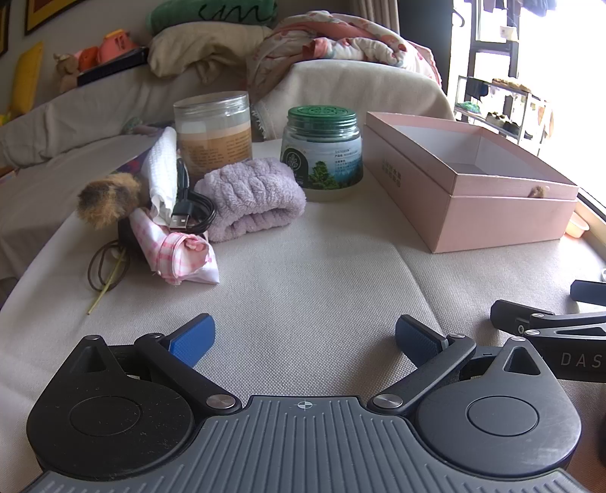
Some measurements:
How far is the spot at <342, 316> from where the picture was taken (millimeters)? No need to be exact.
160 mm
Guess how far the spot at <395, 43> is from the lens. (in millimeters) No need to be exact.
463 mm
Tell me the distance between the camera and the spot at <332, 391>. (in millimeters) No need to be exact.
124 mm
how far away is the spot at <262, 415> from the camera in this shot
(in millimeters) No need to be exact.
56 mm
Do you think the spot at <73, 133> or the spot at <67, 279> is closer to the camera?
The spot at <67, 279>
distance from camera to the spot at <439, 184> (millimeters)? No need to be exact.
186 mm
